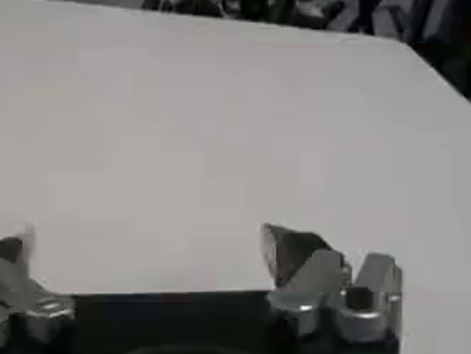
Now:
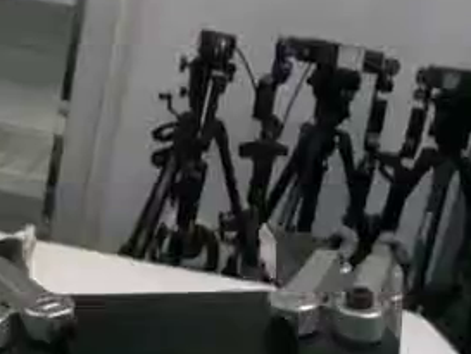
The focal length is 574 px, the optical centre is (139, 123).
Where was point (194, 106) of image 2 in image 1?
out of view
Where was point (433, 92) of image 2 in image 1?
out of view
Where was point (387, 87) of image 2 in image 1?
out of view
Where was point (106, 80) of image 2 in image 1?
out of view
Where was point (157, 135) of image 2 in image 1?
out of view
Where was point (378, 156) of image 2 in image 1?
out of view
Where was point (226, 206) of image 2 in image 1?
out of view
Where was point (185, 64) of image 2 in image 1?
out of view
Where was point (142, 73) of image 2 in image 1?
out of view
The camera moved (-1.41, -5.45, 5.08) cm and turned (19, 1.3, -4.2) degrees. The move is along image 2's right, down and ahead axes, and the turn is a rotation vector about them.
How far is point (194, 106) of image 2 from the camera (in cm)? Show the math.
Match in image 1: out of view, so can't triangulate
Depth ≈ 117.3 cm
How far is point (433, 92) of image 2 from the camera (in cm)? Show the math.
Match in image 1: out of view, so can't triangulate
Depth ≈ 129.6 cm
